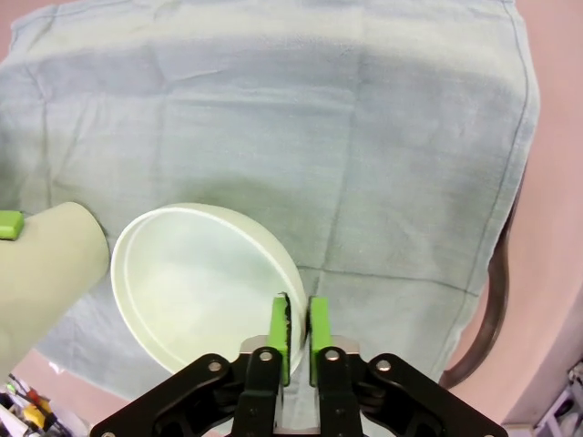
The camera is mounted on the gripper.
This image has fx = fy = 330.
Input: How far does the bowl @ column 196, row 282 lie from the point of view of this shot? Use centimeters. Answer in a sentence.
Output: The depth is 17.7 cm.
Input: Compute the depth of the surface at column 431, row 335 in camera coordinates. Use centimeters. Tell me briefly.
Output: Estimated at 19.9 cm.
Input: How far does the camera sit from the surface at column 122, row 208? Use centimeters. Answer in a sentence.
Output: It's roughly 20.7 cm from the lens.
